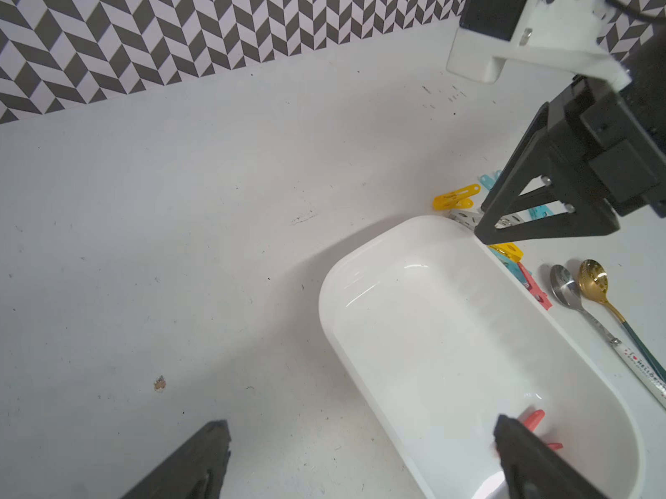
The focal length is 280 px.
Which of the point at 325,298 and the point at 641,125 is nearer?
the point at 641,125

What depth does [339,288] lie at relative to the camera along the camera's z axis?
0.279 m

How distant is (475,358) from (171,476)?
272 mm

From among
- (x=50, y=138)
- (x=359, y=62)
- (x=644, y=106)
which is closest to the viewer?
(x=644, y=106)

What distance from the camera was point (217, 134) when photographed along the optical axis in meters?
0.397

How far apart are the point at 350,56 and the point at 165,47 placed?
0.291 m

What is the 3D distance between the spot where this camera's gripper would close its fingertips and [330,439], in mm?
166

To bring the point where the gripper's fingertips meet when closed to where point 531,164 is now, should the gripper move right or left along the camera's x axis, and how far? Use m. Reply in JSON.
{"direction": "right", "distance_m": 0.120}

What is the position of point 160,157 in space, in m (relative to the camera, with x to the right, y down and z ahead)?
(-0.218, -0.108, 0.370)

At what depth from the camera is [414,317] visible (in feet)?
0.929

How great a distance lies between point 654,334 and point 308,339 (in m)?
0.383

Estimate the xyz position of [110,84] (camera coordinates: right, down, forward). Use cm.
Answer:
(-30.4, -21.2, 41.0)

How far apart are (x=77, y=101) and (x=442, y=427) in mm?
578

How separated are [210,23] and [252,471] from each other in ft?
1.719

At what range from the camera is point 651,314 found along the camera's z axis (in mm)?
304

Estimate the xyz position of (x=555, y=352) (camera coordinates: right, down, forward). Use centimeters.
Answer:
(19.2, 8.3, 23.0)

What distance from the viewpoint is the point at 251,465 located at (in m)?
0.217

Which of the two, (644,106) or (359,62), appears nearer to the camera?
(644,106)

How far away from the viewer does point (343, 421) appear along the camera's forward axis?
0.772 feet

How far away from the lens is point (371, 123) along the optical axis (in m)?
0.432

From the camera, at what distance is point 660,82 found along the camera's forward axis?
12.9cm

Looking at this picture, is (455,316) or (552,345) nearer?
(552,345)

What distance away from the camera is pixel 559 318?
0.972ft

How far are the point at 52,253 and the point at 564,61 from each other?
1.442 ft

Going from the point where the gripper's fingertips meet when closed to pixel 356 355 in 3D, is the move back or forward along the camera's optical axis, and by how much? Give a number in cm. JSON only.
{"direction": "forward", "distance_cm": 16.9}

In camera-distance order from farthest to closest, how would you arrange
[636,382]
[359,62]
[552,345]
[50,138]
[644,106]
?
1. [359,62]
2. [50,138]
3. [636,382]
4. [552,345]
5. [644,106]

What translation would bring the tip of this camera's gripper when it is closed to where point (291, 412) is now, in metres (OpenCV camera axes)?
(-0.039, 0.077, 0.144)
